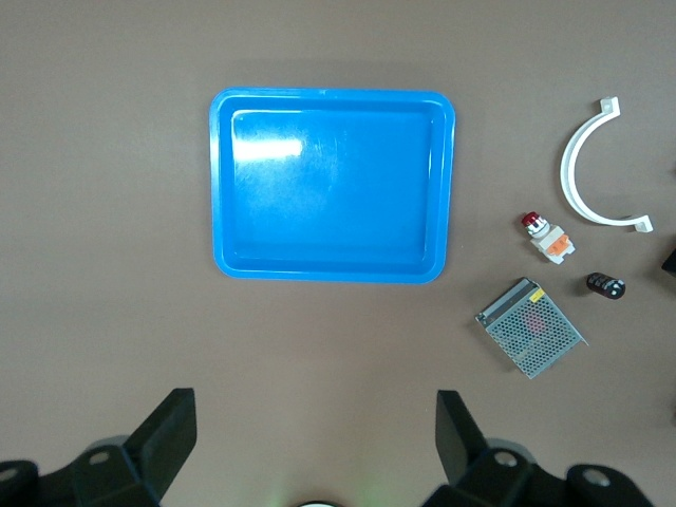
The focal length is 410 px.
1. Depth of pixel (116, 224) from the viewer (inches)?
24.2 inches
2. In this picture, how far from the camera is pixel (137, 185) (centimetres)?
60.2 centimetres
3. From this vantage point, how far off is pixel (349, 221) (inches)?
23.9 inches
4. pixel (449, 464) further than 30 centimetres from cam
no
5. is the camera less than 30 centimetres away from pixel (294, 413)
no
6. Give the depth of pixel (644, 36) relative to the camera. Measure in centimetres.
55.1 centimetres
